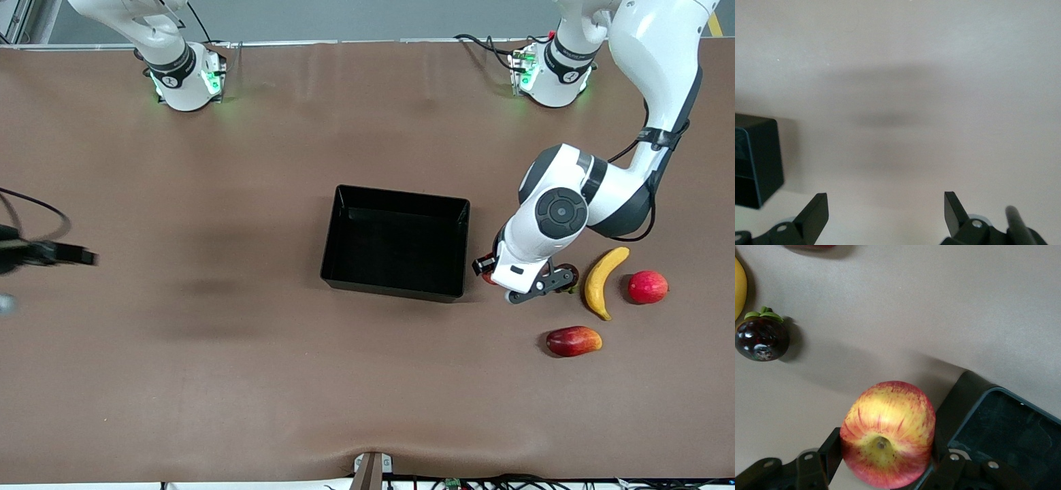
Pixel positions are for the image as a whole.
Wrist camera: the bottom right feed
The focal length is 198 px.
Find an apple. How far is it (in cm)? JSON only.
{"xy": [888, 434], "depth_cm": 12.5}
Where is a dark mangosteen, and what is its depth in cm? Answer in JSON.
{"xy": [761, 338], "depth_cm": 23.7}
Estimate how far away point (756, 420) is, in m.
0.324
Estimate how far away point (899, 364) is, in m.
0.282
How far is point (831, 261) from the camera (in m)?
0.255
